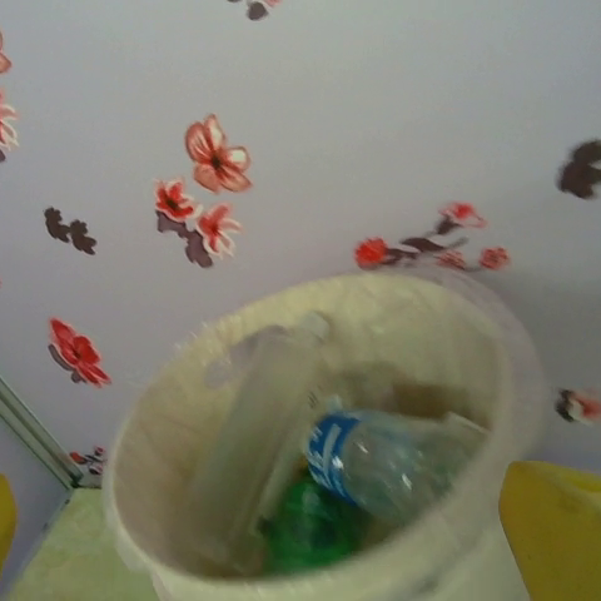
[request] Moving the bin at (406, 296) horizontally to reach the green bottle at (312, 526): right or left?
[reply] left
[request] Is the blue-banded bottle at (382, 463) outside the sphere of radius 300 mm centered on the gripper fingertips?
[reply] No.
[request] in the photo, does the bin at (406, 296) have to go down or up to get to the green bottle at (312, 526)?
[reply] down
